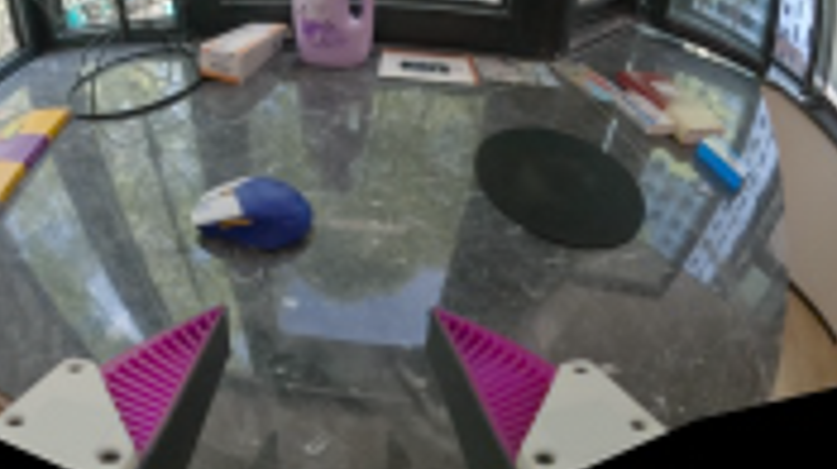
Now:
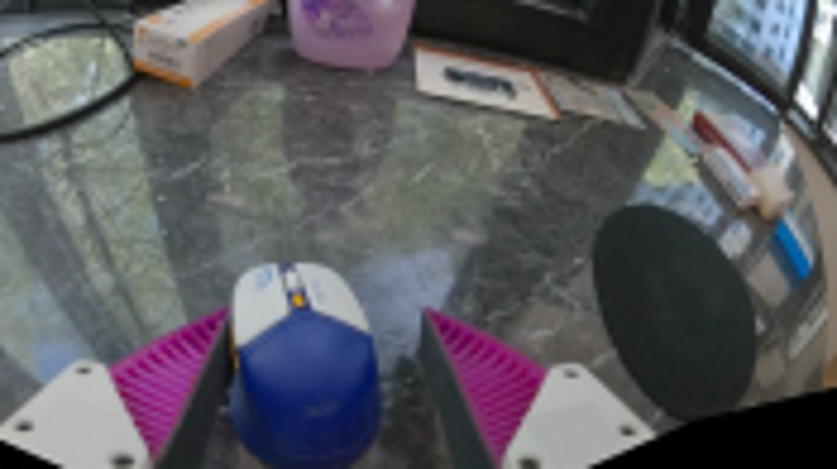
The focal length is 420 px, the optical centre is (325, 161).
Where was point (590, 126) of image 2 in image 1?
[504, 88]
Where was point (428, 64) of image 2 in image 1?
[390, 59]
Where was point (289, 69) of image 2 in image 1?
[299, 71]
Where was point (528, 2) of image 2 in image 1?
[460, 9]
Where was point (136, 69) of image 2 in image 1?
[201, 74]
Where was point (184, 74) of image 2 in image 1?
[234, 75]
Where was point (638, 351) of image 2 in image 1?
[502, 196]
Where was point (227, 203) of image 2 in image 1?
[262, 132]
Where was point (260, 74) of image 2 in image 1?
[281, 75]
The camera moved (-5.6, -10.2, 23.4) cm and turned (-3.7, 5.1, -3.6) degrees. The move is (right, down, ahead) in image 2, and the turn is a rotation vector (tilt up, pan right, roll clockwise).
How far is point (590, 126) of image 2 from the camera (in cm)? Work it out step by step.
In image 1: (504, 88)
Lens distortion: too large to triangulate
Estimated depth: about 39.3 cm
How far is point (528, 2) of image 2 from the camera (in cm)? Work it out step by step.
In image 1: (460, 9)
Lens distortion: too large to triangulate
Estimated depth: about 45.6 cm
